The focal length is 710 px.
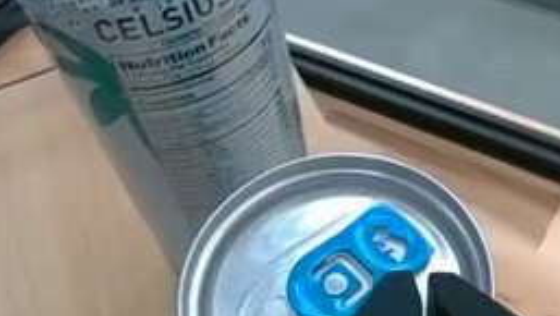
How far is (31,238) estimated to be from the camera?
0.971ft

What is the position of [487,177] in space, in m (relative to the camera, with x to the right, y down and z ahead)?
(0.134, 0.013, 0.445)

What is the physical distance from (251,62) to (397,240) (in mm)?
65

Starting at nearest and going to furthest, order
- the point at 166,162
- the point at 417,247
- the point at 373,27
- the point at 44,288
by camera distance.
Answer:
the point at 417,247, the point at 166,162, the point at 44,288, the point at 373,27

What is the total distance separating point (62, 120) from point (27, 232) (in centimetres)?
5.7

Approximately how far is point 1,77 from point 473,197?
0.368m

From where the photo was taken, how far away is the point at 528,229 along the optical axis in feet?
1.371

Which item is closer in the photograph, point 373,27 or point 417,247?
point 417,247

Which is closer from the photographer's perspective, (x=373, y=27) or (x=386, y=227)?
(x=386, y=227)

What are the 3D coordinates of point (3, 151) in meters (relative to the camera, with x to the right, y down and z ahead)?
(-0.119, -0.002, 0.327)

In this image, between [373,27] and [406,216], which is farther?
[373,27]

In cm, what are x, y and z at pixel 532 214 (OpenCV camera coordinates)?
(15.7, 3.5, 42.3)

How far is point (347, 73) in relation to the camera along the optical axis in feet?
1.657

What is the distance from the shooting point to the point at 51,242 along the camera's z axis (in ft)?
0.963

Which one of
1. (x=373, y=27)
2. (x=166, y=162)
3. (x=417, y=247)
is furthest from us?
(x=373, y=27)

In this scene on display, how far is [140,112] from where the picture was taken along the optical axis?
0.542 feet

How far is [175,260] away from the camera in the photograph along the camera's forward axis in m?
0.227

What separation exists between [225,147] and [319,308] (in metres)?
0.073

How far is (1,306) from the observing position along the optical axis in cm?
27.9

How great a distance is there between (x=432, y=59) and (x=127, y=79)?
1560 millimetres

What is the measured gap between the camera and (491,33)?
1.671 metres

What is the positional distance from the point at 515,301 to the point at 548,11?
1455mm

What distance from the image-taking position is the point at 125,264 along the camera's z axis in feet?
0.922
